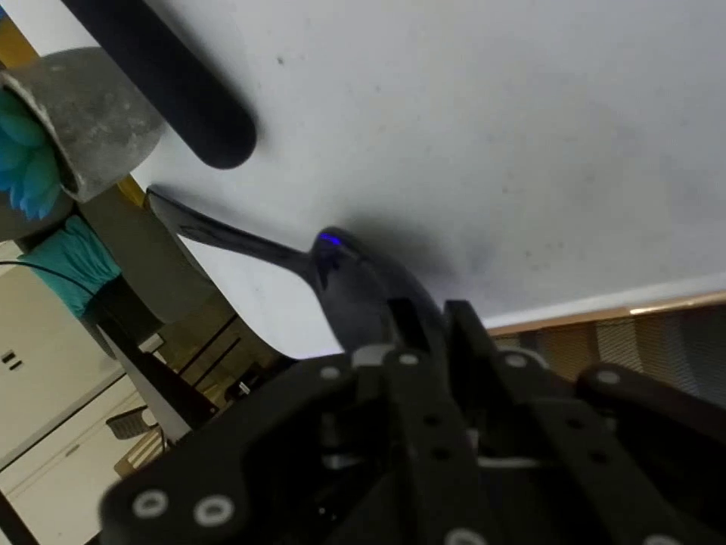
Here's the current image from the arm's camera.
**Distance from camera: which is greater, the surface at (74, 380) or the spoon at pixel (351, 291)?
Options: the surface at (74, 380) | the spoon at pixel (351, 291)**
the surface at (74, 380)

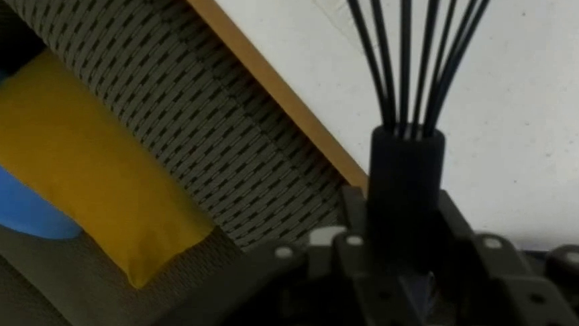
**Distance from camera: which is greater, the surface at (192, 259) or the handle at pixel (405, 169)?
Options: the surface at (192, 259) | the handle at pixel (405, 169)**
the surface at (192, 259)

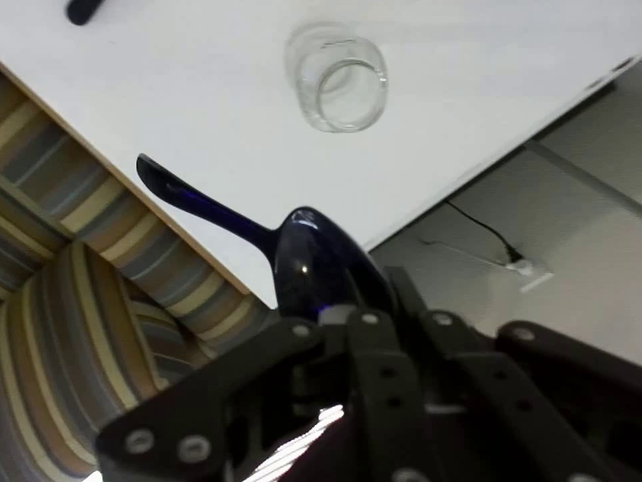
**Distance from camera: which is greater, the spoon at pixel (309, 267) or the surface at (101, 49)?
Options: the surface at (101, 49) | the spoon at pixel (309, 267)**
the surface at (101, 49)

